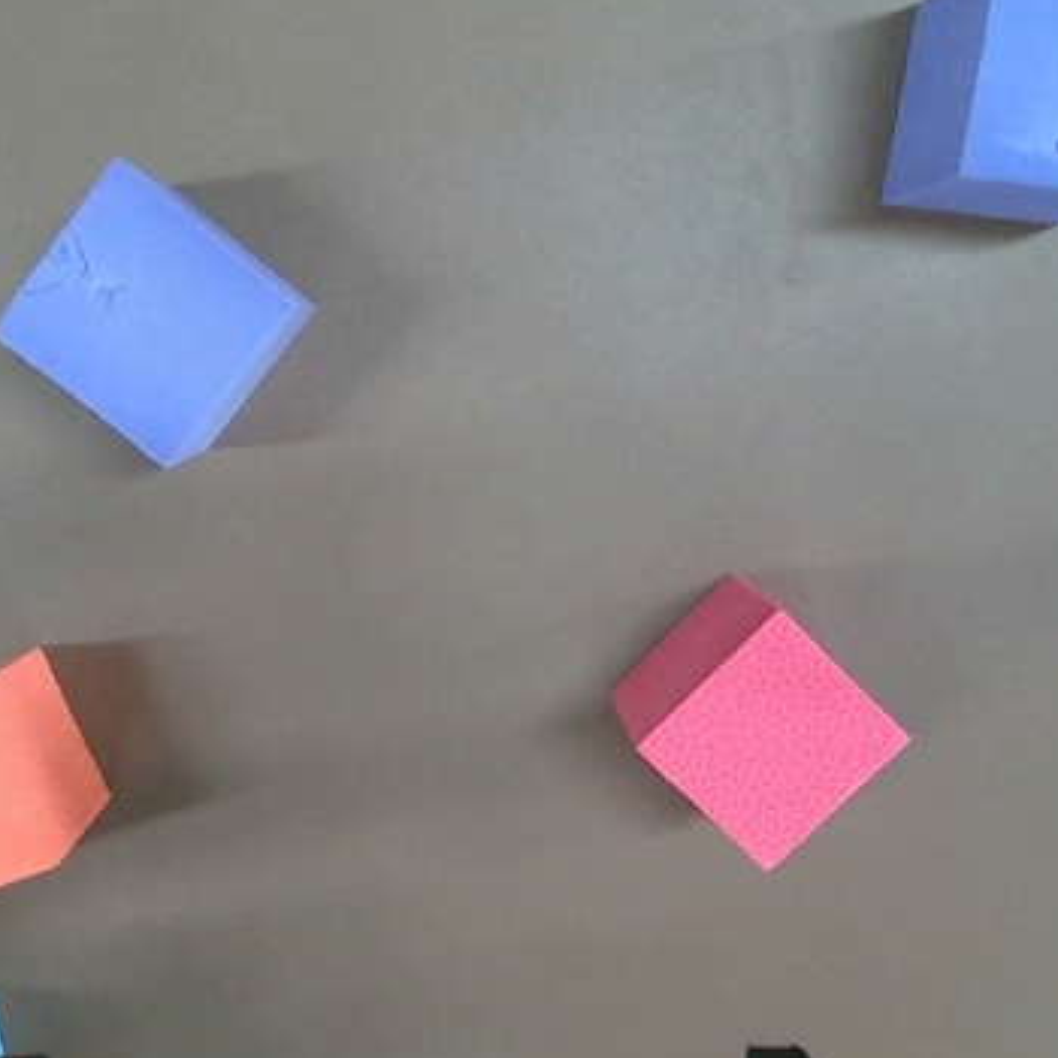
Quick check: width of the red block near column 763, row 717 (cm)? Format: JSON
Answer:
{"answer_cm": 8}
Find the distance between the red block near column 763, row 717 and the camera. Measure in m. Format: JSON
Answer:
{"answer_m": 0.35}
